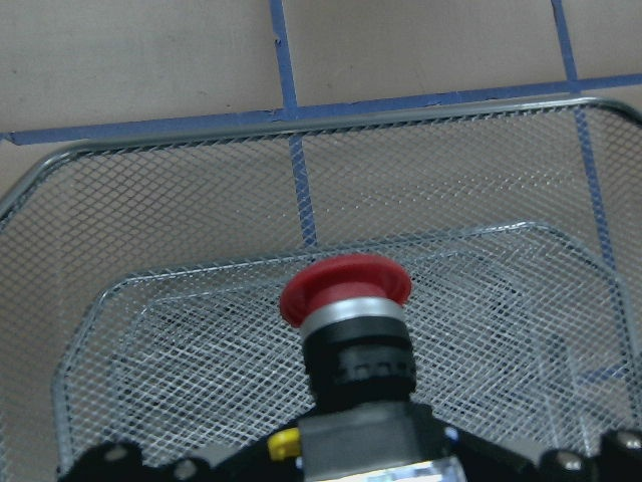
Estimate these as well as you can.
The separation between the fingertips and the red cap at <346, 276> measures 4.6 centimetres.
